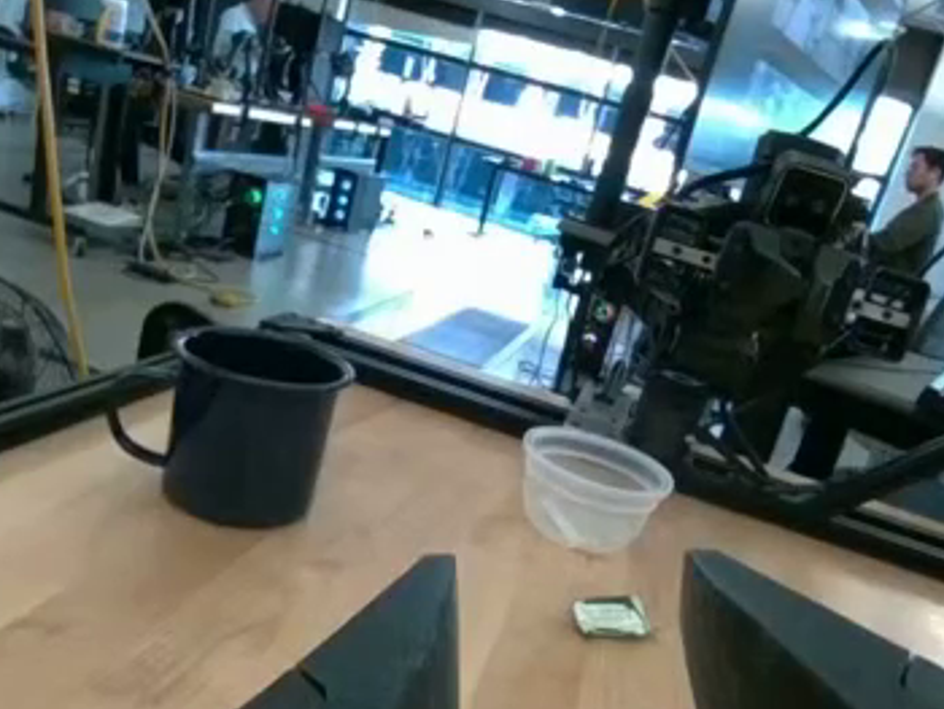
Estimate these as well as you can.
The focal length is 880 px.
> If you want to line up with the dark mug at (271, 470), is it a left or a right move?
left
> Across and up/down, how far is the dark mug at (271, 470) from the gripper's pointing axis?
130 mm left / 132 mm down
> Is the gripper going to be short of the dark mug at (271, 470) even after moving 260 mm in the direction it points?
yes
